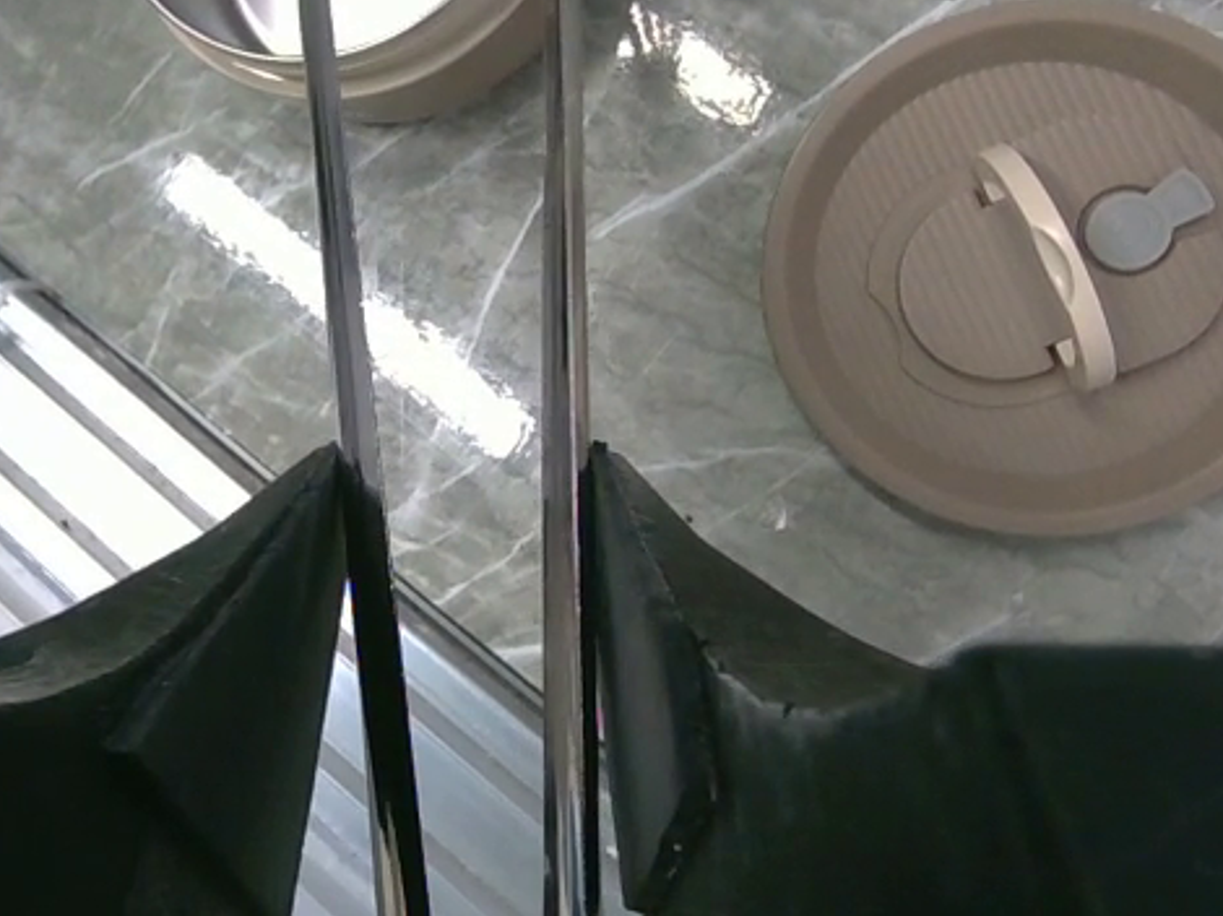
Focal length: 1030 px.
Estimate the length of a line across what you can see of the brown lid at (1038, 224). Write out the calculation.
True span ≈ 11.4 cm
Edge pixels: (1038, 3), (1038, 532)
Span in pixels = 532 − 3 = 529 px
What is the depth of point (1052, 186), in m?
0.217
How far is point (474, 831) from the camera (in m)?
0.266
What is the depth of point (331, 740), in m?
0.278
